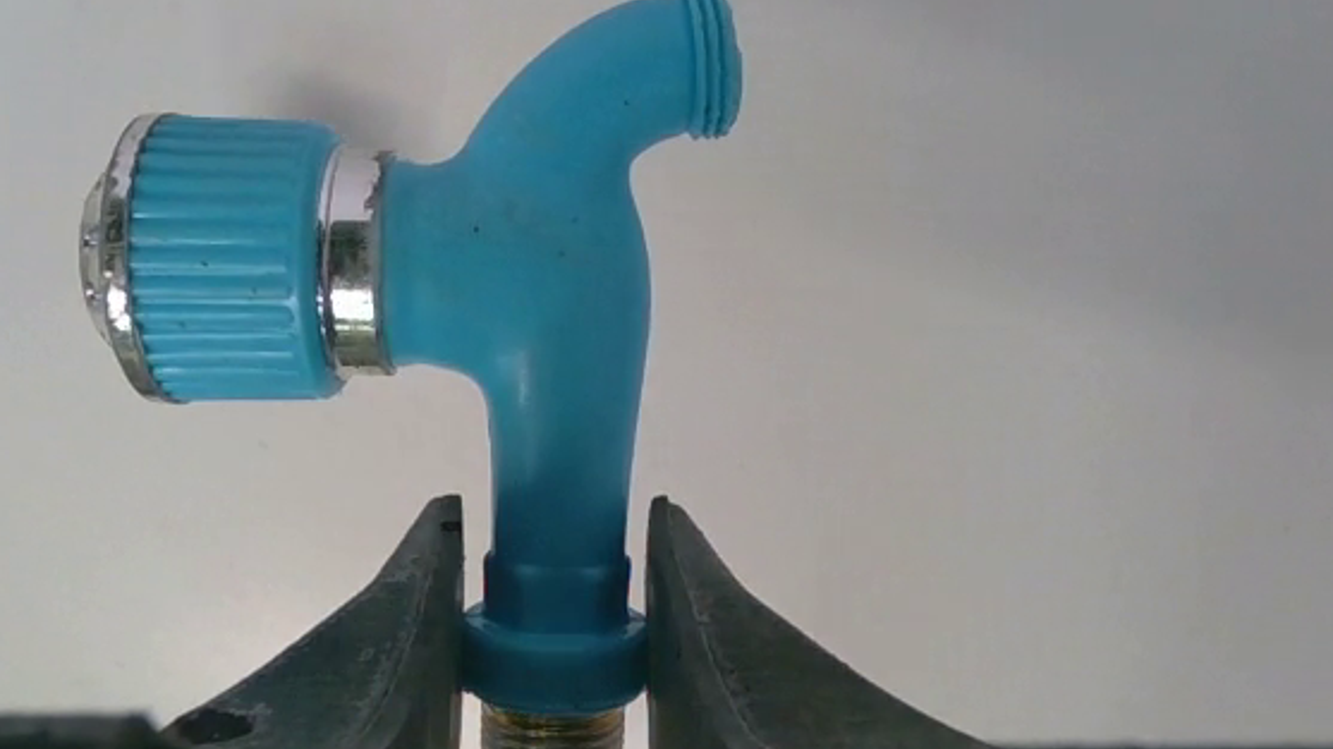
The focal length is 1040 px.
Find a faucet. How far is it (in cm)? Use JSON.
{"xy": [300, 259], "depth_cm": 11.9}
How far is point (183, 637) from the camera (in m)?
0.35
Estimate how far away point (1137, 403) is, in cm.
28.8
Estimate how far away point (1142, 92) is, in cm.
28.8
